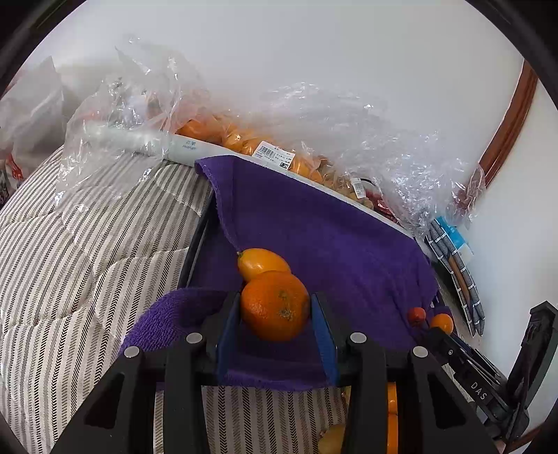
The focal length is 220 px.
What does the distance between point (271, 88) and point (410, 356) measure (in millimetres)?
389

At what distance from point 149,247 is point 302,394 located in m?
0.162

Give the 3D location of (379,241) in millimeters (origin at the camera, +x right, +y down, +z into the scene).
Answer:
(155, -1, 295)

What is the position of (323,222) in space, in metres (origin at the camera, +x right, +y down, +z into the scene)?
(0.059, -0.025, 0.265)

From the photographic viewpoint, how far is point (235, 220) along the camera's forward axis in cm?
19.8

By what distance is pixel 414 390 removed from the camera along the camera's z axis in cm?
4.8

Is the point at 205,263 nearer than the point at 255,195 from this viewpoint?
Yes

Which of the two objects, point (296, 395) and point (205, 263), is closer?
point (296, 395)

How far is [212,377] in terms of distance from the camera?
6.4 cm

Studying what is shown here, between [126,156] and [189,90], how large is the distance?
11.7 centimetres

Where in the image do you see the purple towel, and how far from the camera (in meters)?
(314, 224), 0.257 meters

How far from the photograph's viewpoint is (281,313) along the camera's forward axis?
0.345 ft

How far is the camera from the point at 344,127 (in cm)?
34.1

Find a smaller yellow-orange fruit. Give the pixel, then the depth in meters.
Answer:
(262, 263), 0.149 meters

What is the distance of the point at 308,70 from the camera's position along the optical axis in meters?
0.282

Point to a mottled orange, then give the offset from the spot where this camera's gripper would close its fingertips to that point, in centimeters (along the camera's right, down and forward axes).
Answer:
(274,305), offset (0.0, -0.2, -2.4)

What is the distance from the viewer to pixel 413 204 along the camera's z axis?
13.45 inches

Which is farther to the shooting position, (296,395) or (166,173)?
(166,173)

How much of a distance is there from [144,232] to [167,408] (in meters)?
0.152

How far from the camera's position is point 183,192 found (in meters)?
0.209
